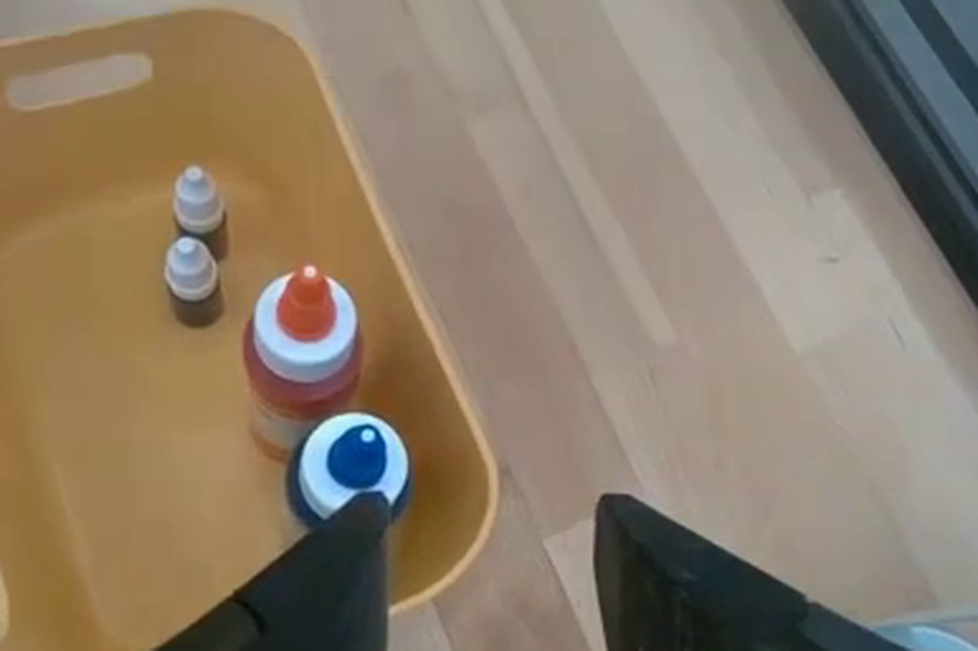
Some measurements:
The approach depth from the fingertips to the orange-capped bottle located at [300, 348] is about 11.5 centimetres.
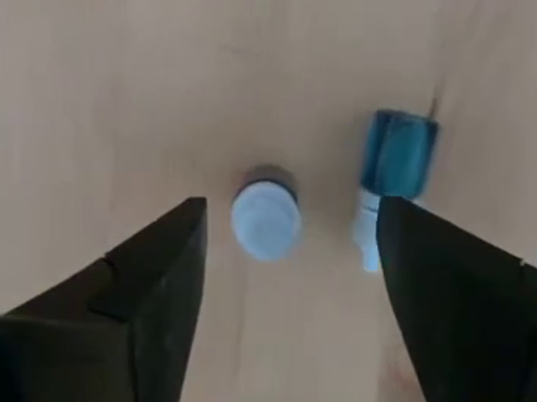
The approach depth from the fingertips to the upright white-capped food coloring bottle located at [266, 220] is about 0.8 centimetres.
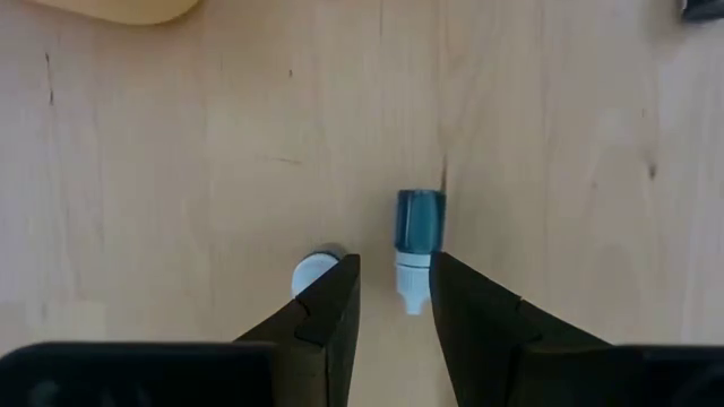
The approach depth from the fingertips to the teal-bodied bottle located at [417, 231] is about 2.4 centimetres.
